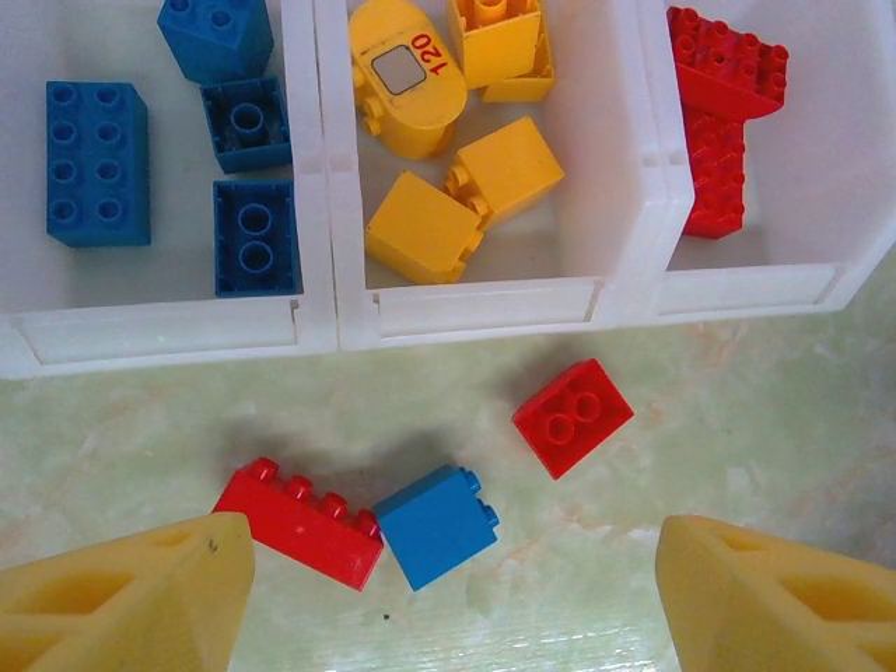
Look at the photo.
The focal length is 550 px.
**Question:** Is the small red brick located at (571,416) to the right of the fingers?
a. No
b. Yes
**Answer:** b

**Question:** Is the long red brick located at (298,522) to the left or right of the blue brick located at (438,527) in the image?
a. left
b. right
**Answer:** a

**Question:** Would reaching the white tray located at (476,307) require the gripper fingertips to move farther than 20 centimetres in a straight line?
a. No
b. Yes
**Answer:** a

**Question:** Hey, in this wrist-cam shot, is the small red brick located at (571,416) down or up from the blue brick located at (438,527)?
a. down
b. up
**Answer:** b

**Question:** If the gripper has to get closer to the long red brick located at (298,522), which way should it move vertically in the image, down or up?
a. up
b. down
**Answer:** b

